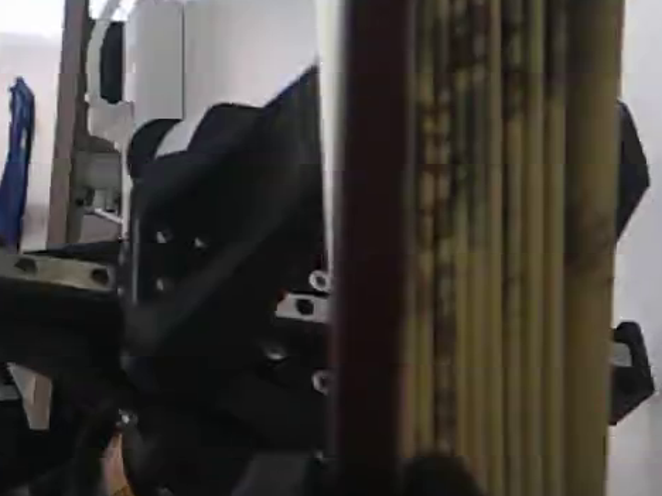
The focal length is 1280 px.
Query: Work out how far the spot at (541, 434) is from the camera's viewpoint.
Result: Around 12.9 centimeters.
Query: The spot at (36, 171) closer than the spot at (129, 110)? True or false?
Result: False.
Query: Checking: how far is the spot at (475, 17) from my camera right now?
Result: 11.7 centimeters.
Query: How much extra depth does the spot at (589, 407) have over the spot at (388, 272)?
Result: 2.3 centimeters, approximately.
